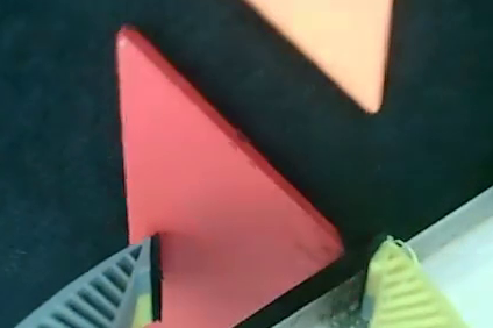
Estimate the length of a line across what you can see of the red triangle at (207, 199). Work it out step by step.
Physical size: about 3.9 cm
Endpoints: (126, 205), (299, 193)
Apparent size = sqrt((299 - 126)^2 + (205 - 193)^2) = 173 px
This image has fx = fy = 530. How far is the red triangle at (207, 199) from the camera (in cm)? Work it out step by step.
Distance = focal length * physical size / apparent size = 530 * 3.9 / 173 = 11.9 cm
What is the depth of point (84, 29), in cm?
10.5
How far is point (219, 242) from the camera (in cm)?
12.0
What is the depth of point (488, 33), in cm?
10.1
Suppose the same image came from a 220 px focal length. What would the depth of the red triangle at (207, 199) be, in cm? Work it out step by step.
Distance = focal length * physical size / apparent size = 220 * 3.9 / 173 = 5.0 cm
